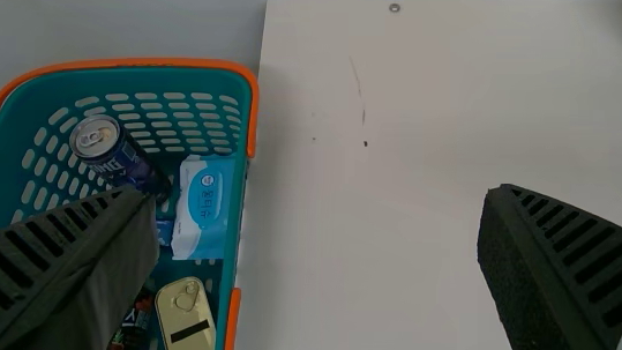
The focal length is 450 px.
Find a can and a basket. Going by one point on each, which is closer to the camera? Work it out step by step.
Can: pixel (100, 142), depth ≈ 48.6 cm
Basket: pixel (182, 108), depth ≈ 55.4 cm
Compare the depths: 48.6 < 55.4
Answer: can
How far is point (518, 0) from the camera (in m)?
0.60
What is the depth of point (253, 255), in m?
0.45
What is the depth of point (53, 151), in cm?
51.1
